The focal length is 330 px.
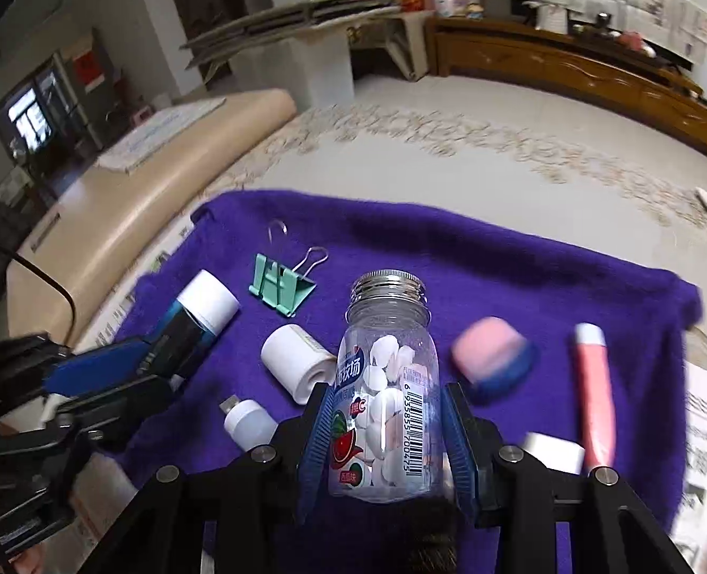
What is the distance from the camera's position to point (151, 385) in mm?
106

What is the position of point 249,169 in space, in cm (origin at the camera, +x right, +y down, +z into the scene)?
(-12.0, -13.4, 34.2)

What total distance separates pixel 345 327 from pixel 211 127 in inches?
13.33

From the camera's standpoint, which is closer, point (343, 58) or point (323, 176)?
point (323, 176)

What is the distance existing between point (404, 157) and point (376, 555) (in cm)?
30.4

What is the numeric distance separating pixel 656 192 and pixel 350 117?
36.2 centimetres

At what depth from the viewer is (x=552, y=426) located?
123 mm

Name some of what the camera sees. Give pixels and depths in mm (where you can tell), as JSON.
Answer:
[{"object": "blue tube", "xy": [198, 314]}, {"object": "green clip", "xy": [280, 282], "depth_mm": 193}, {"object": "pink tube", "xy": [595, 398], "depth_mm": 115}, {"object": "pink lid", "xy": [492, 356], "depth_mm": 134}, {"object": "white cap", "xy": [296, 361], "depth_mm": 144}, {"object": "purple towel", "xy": [513, 266], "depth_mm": 166}]

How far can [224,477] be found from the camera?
73mm

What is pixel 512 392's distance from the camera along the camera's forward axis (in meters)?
0.138

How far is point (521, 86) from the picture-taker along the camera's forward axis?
1365mm

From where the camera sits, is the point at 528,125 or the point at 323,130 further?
the point at 528,125

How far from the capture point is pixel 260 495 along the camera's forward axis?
0.206 feet

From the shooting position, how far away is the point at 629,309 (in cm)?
13.0

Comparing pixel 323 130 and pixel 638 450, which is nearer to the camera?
pixel 638 450

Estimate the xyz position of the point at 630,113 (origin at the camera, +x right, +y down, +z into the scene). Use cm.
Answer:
(138.6, -95.6, 104.7)

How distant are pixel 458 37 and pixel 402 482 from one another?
1.955 m

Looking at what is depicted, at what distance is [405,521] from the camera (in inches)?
4.36
